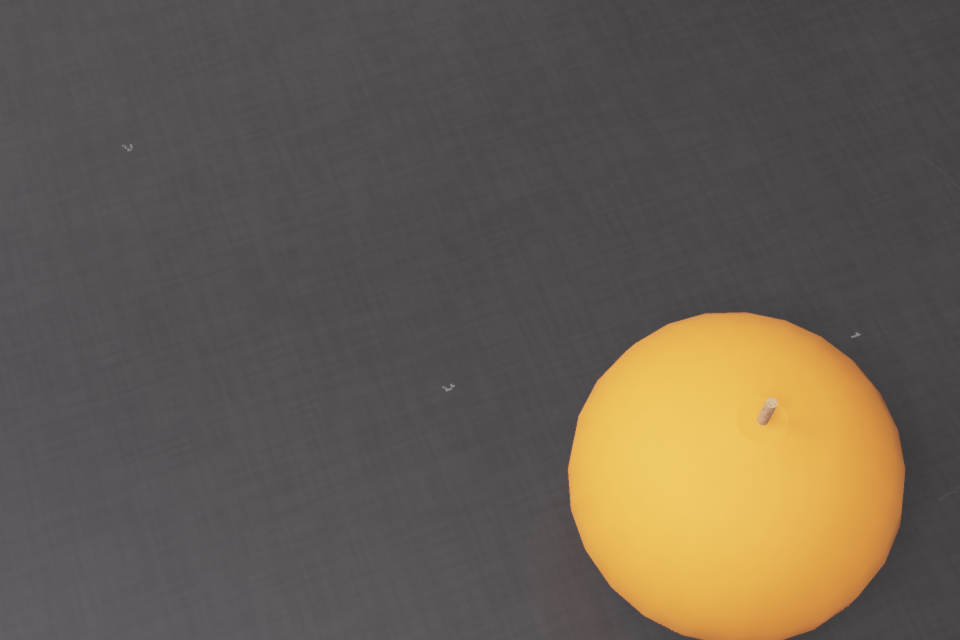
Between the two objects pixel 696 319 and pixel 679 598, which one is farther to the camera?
pixel 696 319

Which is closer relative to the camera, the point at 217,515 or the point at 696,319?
the point at 696,319

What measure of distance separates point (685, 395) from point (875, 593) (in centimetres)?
9.5

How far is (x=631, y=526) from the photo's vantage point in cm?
31.8

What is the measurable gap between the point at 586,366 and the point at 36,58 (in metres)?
0.20

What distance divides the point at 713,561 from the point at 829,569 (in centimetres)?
2.6

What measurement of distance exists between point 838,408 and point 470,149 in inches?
6.11

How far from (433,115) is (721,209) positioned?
9.1 centimetres

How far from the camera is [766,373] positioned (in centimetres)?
31.8

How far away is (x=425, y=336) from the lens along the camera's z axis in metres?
0.40

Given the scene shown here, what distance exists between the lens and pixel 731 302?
0.41 m

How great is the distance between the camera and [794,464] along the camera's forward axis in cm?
30.9

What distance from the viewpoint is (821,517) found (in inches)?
12.14

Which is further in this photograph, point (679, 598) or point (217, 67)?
point (217, 67)

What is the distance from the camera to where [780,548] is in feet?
1.01

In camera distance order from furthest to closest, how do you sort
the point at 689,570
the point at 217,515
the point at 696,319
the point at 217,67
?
the point at 217,67
the point at 217,515
the point at 696,319
the point at 689,570

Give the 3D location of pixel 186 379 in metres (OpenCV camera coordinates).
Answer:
(-0.081, 0.016, 0.394)

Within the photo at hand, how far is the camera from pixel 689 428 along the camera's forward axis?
0.31 m

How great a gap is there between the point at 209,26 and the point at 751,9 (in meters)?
0.17

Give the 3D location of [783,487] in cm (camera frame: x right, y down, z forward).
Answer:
(6.5, 3.6, 30.7)

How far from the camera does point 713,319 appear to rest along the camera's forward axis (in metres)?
0.34

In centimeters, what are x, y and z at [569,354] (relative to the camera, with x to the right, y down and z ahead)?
(2.5, 1.0, 39.8)

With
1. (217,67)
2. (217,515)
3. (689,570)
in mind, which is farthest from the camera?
(217,67)
